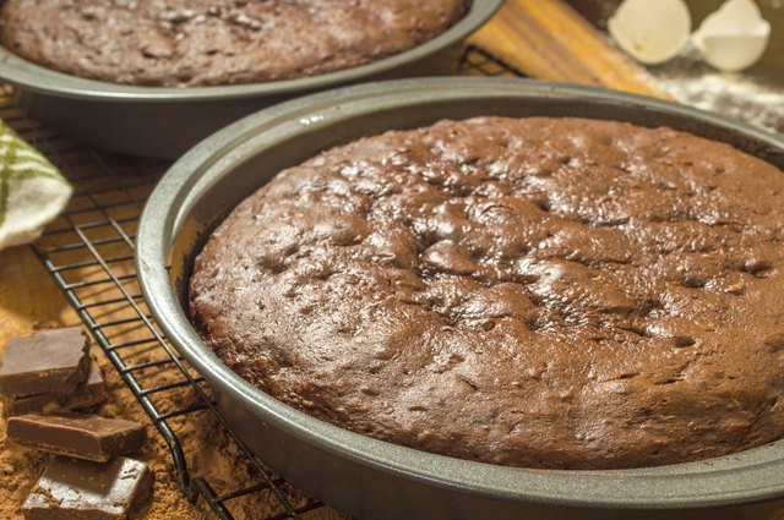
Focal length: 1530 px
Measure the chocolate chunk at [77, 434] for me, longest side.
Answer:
40 millimetres
